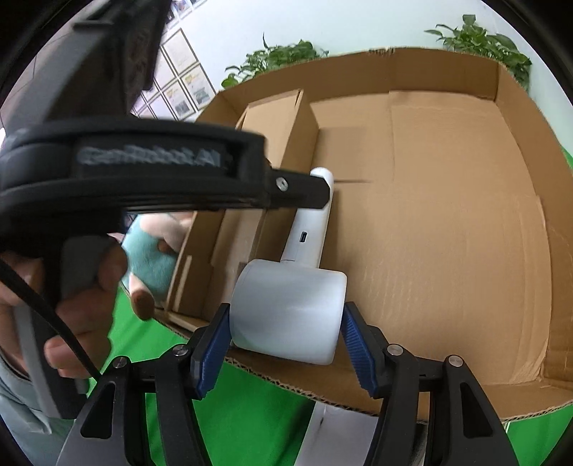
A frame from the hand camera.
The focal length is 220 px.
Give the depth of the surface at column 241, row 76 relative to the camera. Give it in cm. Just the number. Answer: 79.8
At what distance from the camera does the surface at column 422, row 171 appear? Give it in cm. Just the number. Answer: 16.6
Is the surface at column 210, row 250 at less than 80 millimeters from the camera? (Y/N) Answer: N
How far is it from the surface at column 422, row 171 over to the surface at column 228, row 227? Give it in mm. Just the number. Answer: 188
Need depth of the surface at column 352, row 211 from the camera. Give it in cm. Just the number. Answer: 18.4
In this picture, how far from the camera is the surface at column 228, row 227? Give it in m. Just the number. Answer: 0.198
